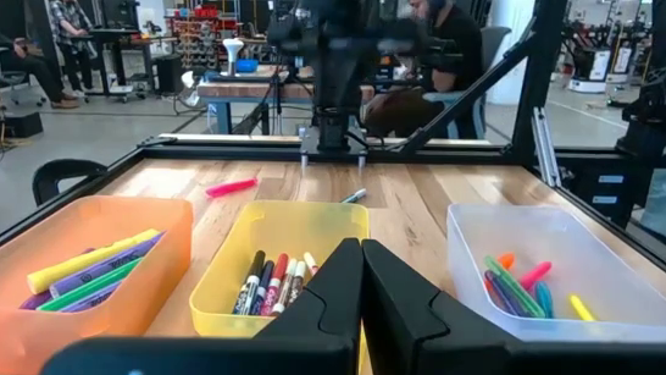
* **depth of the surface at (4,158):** 3.05 m.
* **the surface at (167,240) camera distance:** 0.36 m.
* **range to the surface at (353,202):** 0.58 m.
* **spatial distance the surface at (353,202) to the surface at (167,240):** 0.29 m.
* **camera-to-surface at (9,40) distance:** 3.36 m.
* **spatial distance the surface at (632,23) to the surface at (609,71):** 0.48 m.
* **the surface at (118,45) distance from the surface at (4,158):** 1.72 m.
